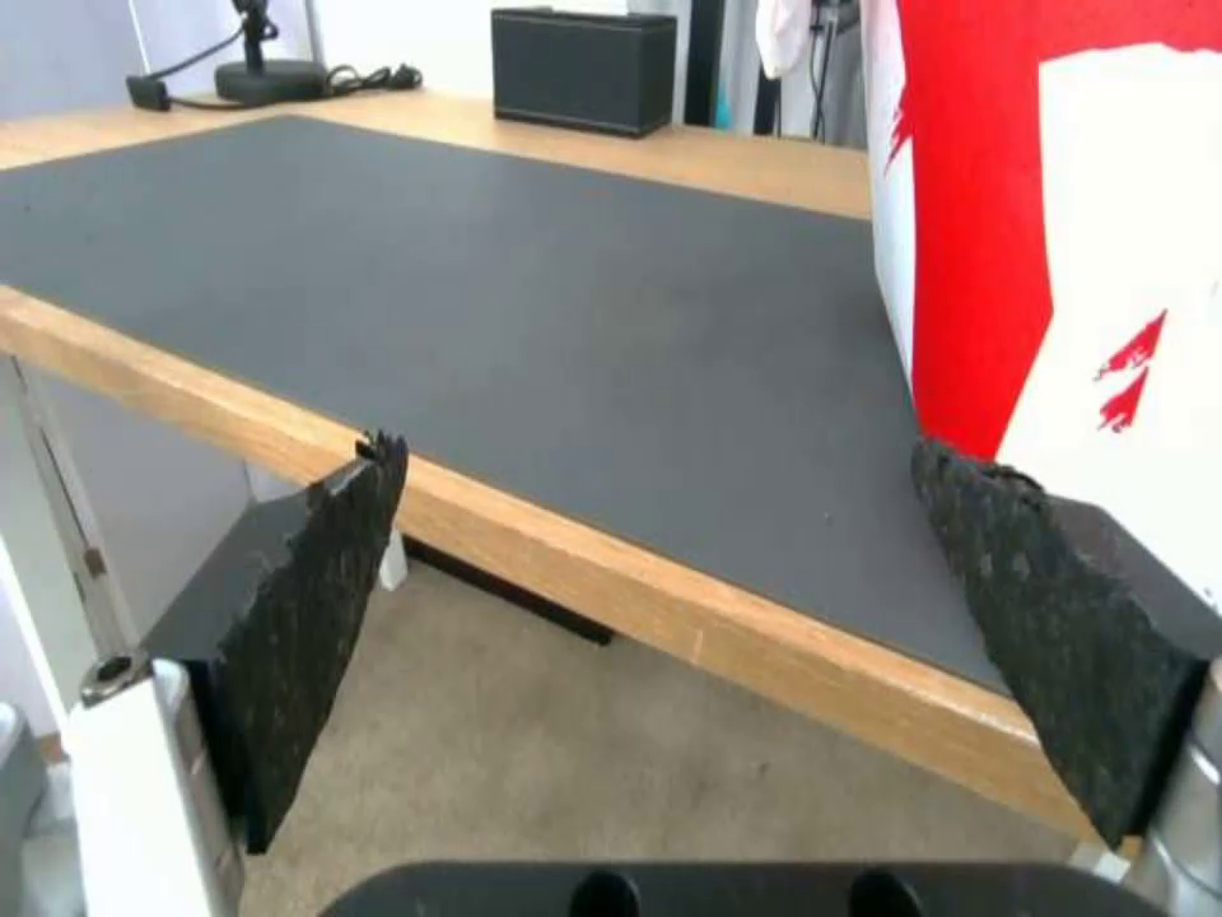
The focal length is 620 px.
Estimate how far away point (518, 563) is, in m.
0.282
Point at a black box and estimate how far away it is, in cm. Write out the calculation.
Pixel: (567, 68)
Edges: (493, 66), (674, 77)
Span in pixels = sqrt((674 - 493)**2 + (77 - 66)**2) = 181 px
Real span ~ 22.8 cm
Distance = focal length * real span / span in pixels = 620 * 22.8 / 181 = 78.1 cm
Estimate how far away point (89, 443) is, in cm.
97.0
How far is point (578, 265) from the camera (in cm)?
45.5
